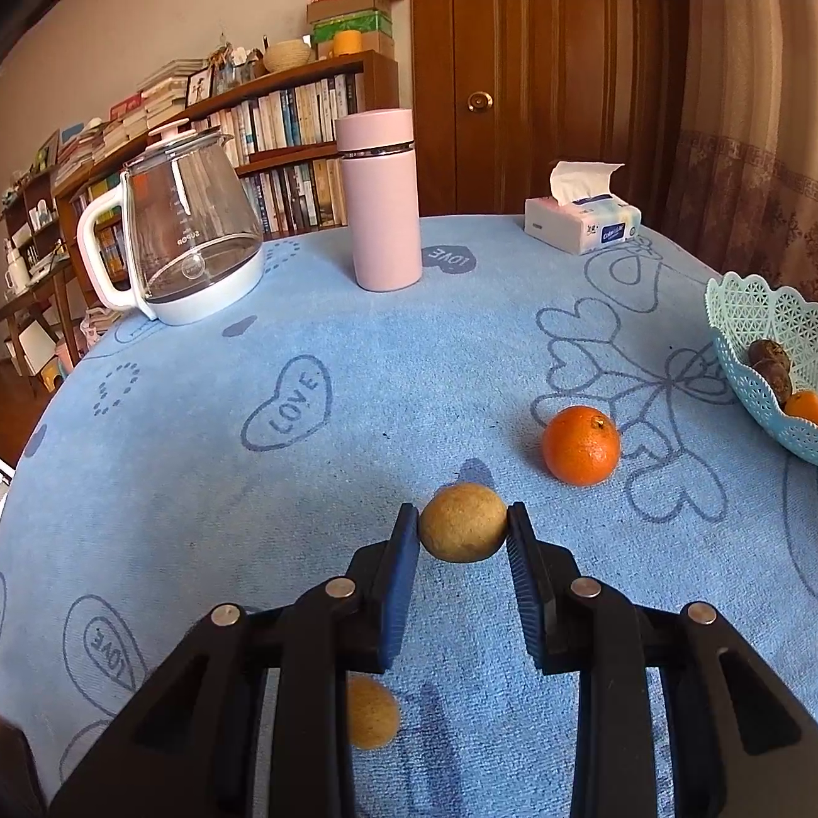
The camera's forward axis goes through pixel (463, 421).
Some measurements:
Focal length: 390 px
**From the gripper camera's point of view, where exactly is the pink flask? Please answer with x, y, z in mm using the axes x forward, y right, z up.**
237, -68, 210

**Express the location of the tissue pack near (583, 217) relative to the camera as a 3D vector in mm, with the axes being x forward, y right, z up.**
368, 131, 215

